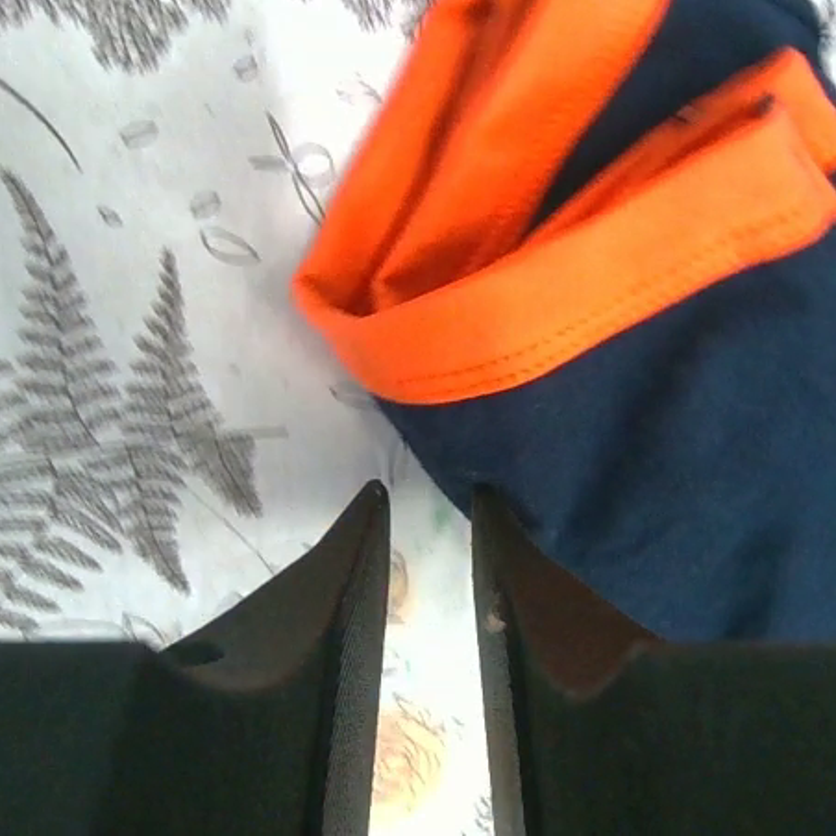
If the robot picked up the navy fabric near <731, 467>, it would carry it to the orange waistband near <454, 307> by moving it to the left in the frame.
Sliding the orange waistband near <454, 307> over to the navy fabric near <731, 467> would move it in the image in this vertical direction: down.
